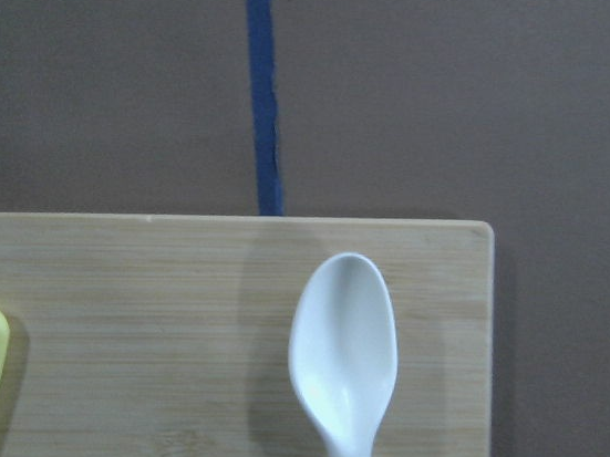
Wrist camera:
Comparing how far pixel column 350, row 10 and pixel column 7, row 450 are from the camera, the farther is pixel column 350, row 10.
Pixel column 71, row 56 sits 19.8 cm from the camera.
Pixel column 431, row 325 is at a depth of 17.6 cm.
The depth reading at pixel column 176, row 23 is 19.9 cm.
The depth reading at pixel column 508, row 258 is 19.3 cm.
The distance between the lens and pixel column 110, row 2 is 20.0 cm.
